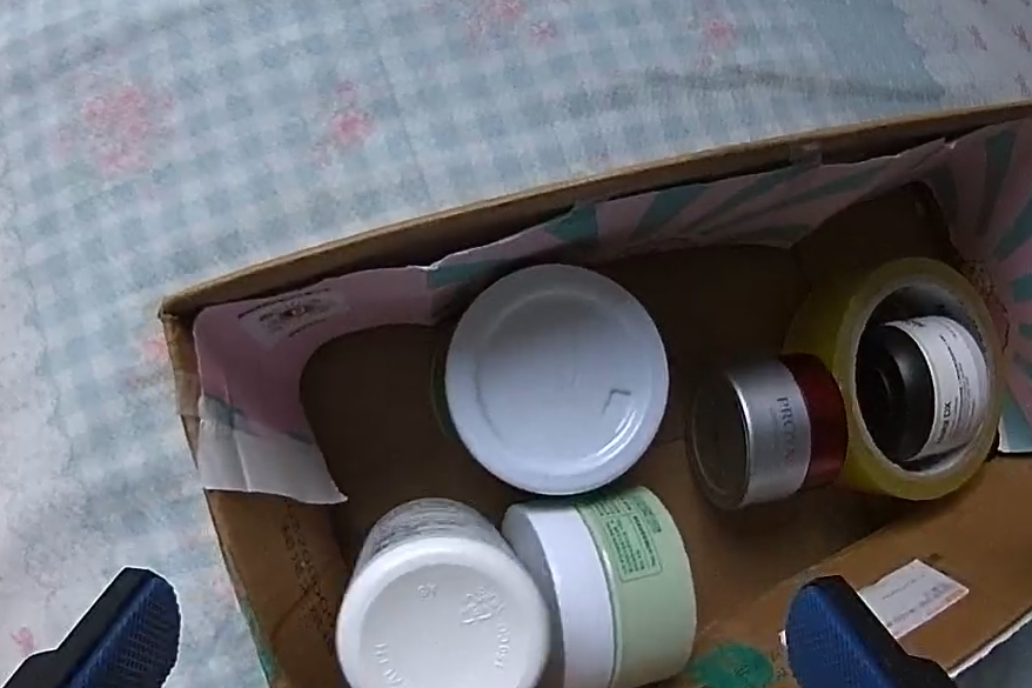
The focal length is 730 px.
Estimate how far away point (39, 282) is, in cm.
24.2
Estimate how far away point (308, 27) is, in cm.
25.7
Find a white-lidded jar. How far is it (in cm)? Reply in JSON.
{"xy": [557, 395], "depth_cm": 20.8}
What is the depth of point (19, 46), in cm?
24.4
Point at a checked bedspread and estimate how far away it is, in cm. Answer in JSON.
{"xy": [250, 6], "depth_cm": 25.6}
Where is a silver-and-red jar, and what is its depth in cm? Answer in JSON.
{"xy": [769, 429], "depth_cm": 22.0}
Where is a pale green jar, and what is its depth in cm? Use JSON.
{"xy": [621, 594], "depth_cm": 19.4}
